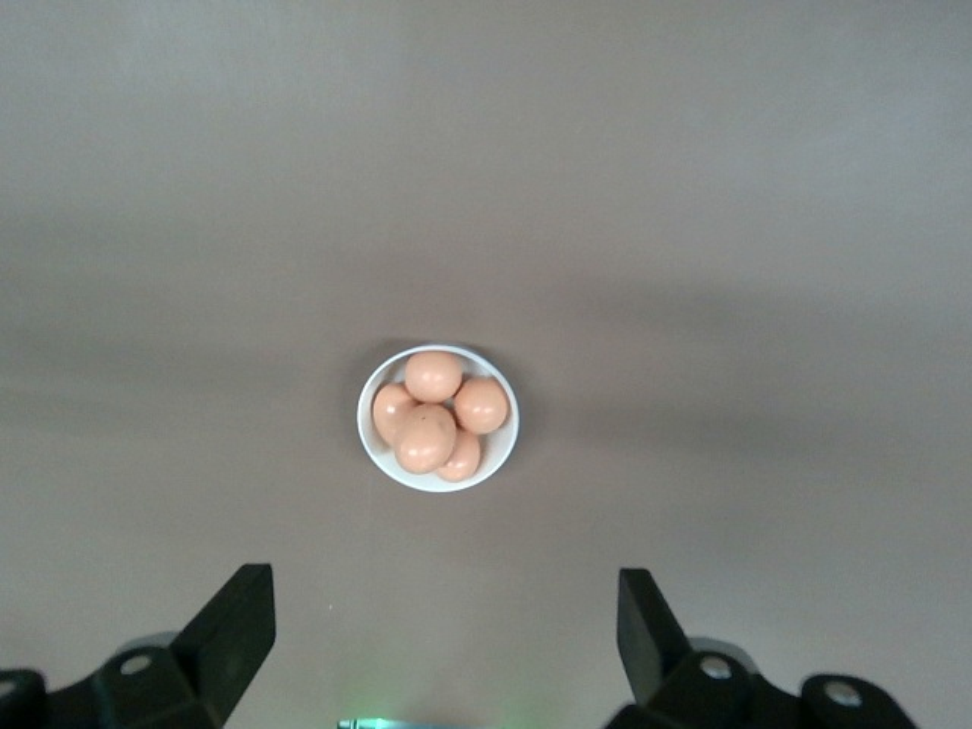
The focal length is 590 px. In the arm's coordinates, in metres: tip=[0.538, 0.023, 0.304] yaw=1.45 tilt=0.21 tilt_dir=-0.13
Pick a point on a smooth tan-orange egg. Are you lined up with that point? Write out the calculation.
Smooth tan-orange egg: pixel (480, 403)
Going straight down, the gripper lands at: (471, 315)
Error right in the picture ≈ 0.007 m
Error up in the picture ≈ -0.054 m
Picture right, in the arm's axes = (cos(yaw), sin(yaw)) = (cos(1.45), sin(1.45)) = (0.121, 0.993)
Picture up, in the arm's axes = (-sin(yaw), cos(yaw)) = (-0.993, 0.121)
Move = error right × picture right + error up × picture up = 0.007 × (0.121, 0.993) + (-0.054) × (-0.993, 0.121) = (0.054, 0.000) m
New position = tip + move = (0.538, 0.023) + (0.054, 0.000) = (0.592, 0.023) m
Length of the move = √(0.054² + 0.000²) = 0.054 m
Lined up (within 0.02 m)? 0.054 ≥ 0.02, so no
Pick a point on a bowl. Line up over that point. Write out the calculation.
Bowl: pixel (497, 444)
Going straight down, the gripper lands at: (471, 315)
Error right in the picture ≈ 0.020 m
Error up in the picture ≈ -0.095 m
Picture right, in the arm's axes = (cos(yaw), sin(yaw)) = (cos(1.45), sin(1.45)) = (0.121, 0.993)
Picture up, in the arm's axes = (-sin(yaw), cos(yaw)) = (-0.993, 0.121)
Move = error right × picture right + error up × picture up = 0.020 × (0.121, 0.993) + (-0.095) × (-0.993, 0.121) = (0.097, 0.008) m
New position = tip + move = (0.538, 0.023) + (0.097, 0.008) = (0.635, 0.031) m
Length of the move = √(0.097² + 0.008²) = 0.097 m
Already lined up (within 0.02 m)? 0.097 ≥ 0.02, so no
